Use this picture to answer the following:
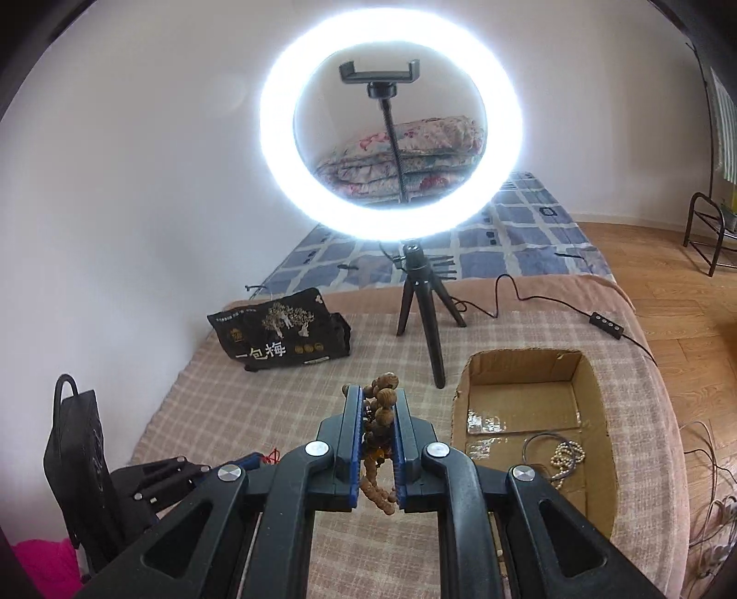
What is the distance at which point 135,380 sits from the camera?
466mm

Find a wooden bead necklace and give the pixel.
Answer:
(381, 433)

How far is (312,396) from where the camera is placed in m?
0.446

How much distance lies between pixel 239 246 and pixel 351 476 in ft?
2.850

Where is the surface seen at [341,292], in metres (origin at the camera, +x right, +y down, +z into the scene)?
(-0.072, -0.067, 0.683)

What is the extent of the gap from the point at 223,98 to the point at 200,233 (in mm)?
492

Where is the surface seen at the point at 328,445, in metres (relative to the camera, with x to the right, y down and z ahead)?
(-0.013, 0.038, 0.080)

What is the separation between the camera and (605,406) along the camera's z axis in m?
0.274

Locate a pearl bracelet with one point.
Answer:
(569, 454)

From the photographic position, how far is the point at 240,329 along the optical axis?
0.475 m

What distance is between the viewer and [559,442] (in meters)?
0.267

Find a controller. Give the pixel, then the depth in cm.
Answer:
(607,325), 35.8 cm

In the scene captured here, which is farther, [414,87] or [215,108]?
[414,87]

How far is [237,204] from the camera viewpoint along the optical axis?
2.522 feet

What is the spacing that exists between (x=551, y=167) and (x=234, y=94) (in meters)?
1.540

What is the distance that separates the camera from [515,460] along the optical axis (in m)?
0.274

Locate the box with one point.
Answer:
(594,489)

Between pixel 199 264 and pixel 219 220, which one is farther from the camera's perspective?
pixel 219 220

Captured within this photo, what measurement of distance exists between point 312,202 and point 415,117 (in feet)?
4.411

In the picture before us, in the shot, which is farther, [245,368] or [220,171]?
[220,171]

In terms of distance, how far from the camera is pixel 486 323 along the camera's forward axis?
46.8 centimetres
